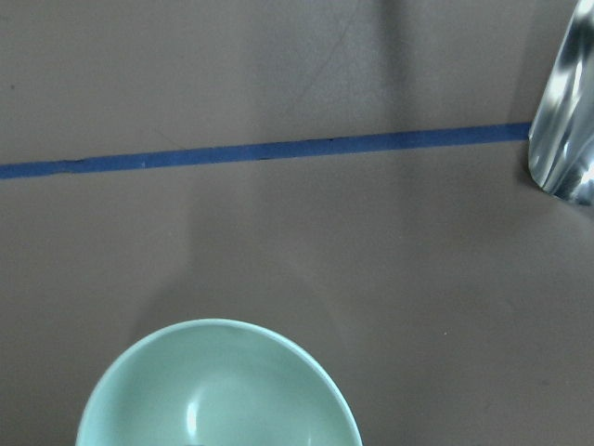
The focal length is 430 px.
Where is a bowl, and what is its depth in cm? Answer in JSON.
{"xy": [205, 381], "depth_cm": 24.9}
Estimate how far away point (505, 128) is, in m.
0.245
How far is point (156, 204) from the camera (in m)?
0.270
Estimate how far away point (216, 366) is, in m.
0.247
